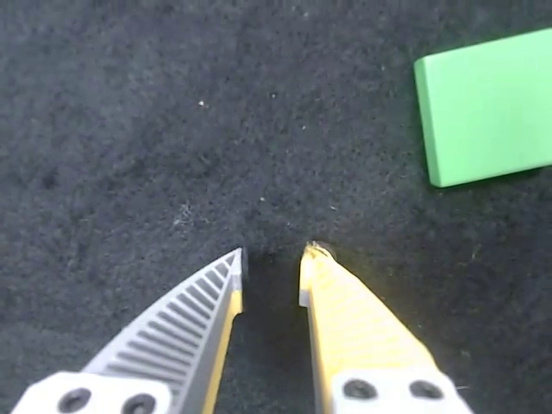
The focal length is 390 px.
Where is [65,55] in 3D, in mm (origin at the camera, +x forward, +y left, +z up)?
(111, 57, 41)

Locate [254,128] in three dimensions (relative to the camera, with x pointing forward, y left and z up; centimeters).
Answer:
(11.4, 0.3, 2.1)

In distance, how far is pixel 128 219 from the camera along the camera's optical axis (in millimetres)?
121

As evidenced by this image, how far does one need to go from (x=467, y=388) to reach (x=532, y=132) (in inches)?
3.38

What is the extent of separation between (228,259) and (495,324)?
0.09m

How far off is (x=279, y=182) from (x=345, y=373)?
2.31 inches

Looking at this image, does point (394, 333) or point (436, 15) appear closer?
point (394, 333)

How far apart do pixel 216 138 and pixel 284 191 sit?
0.084 ft

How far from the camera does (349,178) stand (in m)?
0.12

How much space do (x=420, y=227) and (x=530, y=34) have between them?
5.8 cm

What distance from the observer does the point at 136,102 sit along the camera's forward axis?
113 mm

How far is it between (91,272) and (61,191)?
2.7 centimetres

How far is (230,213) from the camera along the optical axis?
12.0 cm

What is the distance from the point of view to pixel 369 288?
0.12 m

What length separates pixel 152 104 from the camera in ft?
0.37

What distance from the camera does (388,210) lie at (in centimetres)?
11.9

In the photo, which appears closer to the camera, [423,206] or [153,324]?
[153,324]

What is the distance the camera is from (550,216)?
12.0cm

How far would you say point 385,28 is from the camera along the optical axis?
0.11 meters

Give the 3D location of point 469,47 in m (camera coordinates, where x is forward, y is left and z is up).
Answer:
(0.100, -0.051, 0.039)
